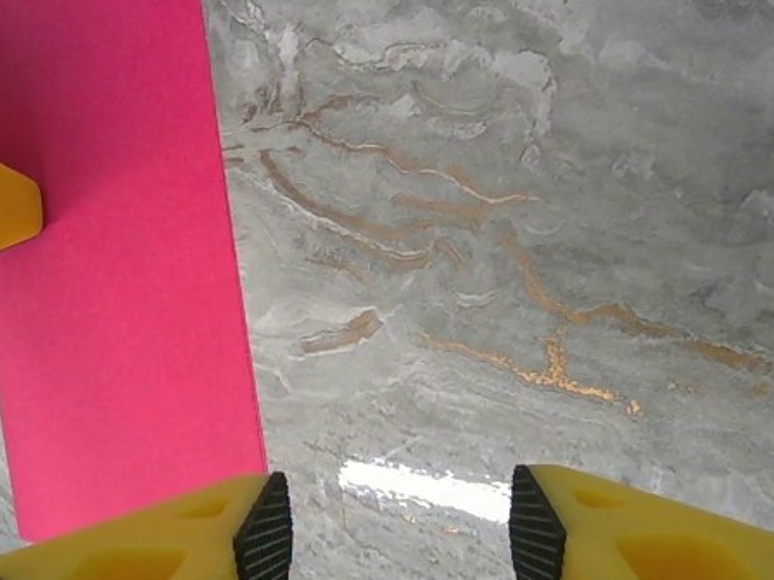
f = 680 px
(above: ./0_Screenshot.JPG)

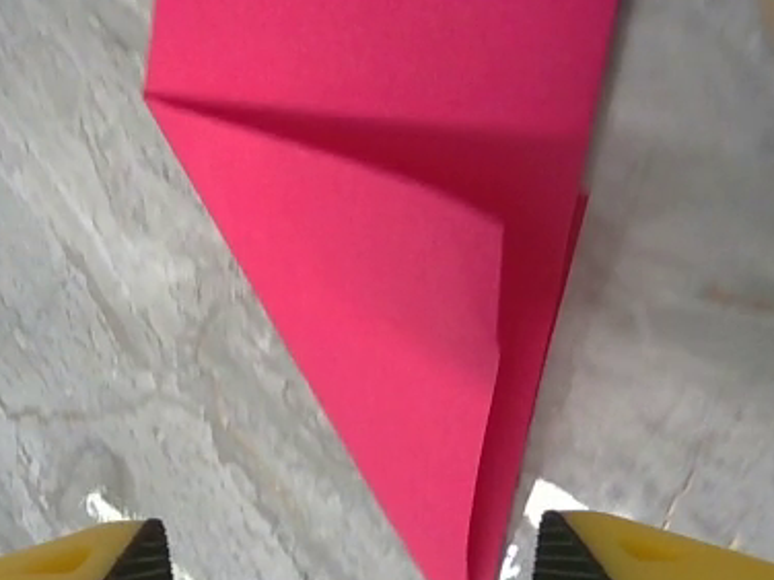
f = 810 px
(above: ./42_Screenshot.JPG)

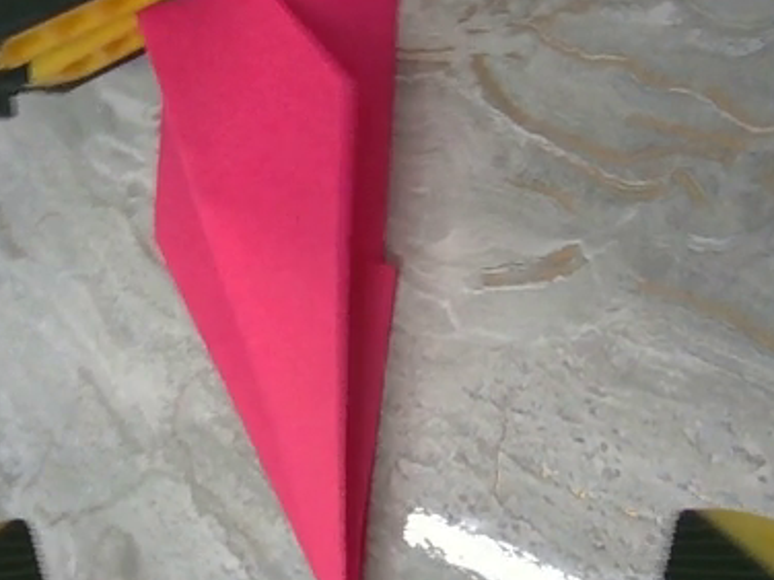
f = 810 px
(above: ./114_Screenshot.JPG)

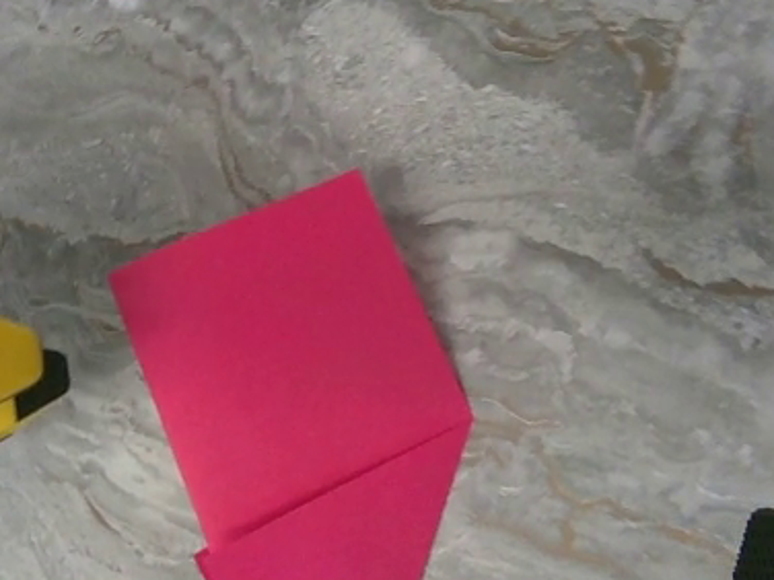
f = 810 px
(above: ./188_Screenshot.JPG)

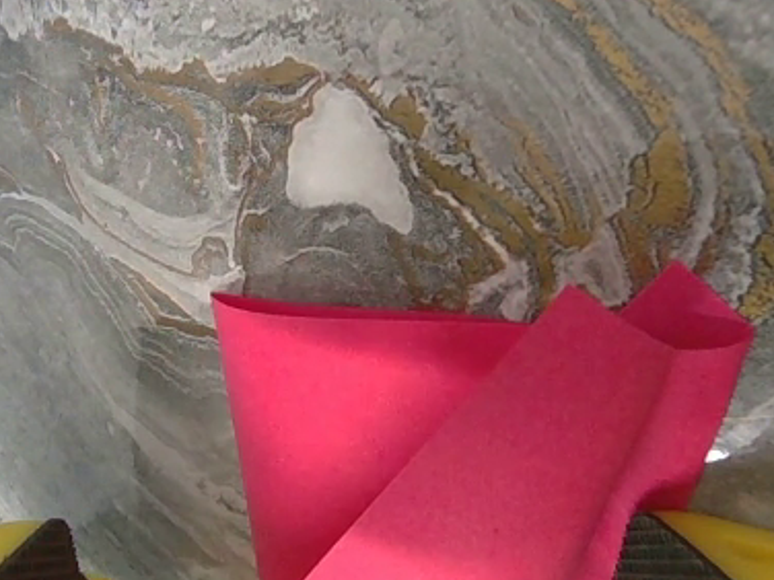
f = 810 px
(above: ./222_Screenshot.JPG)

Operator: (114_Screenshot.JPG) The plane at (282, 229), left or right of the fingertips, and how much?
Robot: It's 0.015 metres to the left.
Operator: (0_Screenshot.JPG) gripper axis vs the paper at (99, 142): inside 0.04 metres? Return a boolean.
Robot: False
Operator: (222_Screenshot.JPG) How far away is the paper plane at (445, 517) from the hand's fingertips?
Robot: The gap is 0.012 metres.
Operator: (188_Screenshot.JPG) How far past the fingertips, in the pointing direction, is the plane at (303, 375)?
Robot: 0.154 metres more.
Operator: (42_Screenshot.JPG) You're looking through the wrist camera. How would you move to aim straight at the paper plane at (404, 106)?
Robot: 0.011 metres to the right and 0.031 metres up should do it.
